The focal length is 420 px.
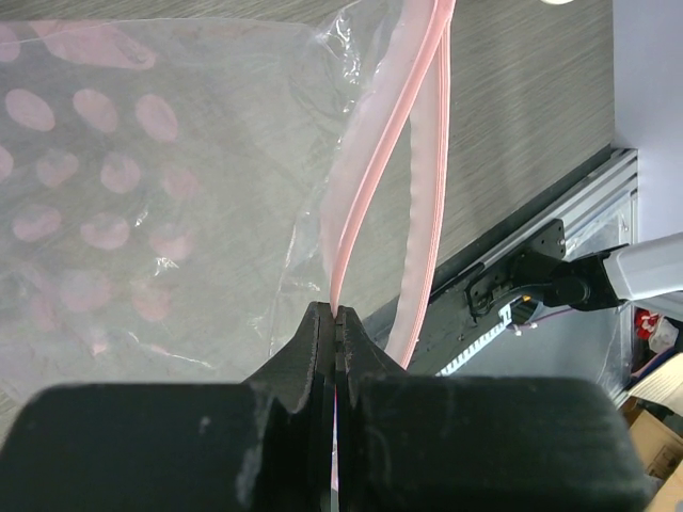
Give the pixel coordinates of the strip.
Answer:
[343,256]

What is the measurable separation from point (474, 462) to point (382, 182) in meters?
0.42

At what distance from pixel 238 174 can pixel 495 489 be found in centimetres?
35.8

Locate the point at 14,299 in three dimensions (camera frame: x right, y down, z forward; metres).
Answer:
(-0.240, 0.030, 0.303)

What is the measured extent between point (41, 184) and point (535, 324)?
63.5 centimetres

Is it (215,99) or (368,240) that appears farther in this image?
(368,240)

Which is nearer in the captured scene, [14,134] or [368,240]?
[14,134]

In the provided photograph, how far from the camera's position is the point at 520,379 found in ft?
0.11

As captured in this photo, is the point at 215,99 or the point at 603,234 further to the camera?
the point at 603,234

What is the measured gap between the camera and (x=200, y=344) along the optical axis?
0.39 m

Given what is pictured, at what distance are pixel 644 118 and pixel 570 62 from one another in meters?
0.20

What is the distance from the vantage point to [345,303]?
460 millimetres

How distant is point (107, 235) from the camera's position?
0.32m

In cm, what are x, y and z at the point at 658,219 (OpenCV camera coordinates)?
(54.1, -6.7, 70.9)

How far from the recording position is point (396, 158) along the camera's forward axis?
0.44 m

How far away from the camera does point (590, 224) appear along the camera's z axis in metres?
0.67

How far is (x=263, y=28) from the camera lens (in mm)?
340

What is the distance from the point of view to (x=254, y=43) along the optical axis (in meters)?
0.34
